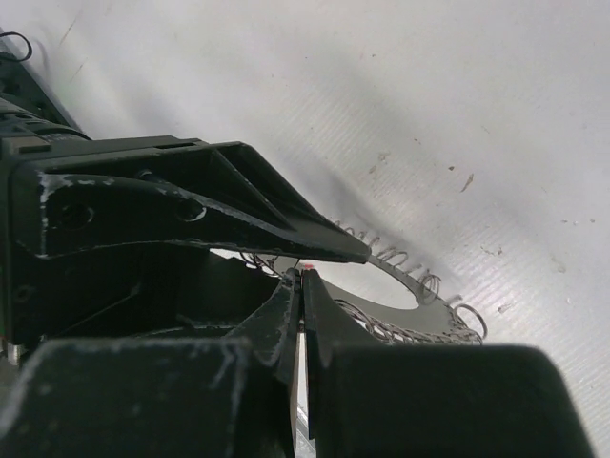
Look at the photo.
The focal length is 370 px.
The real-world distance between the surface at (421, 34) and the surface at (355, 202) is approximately 13.9 cm.
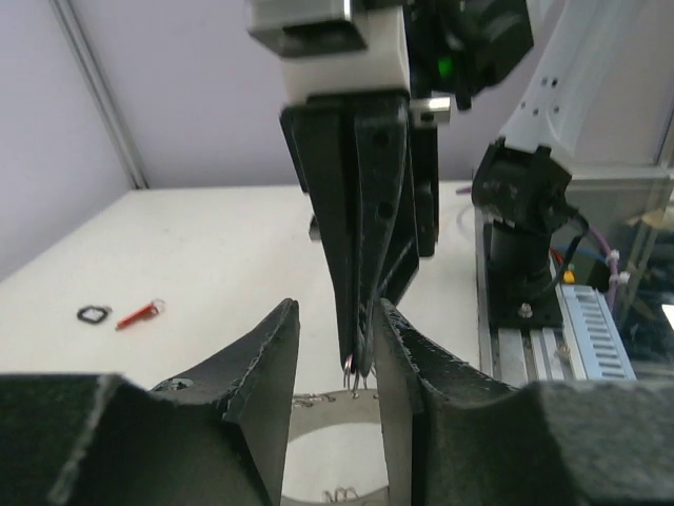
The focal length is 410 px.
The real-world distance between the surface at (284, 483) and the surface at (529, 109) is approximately 41.1 cm.
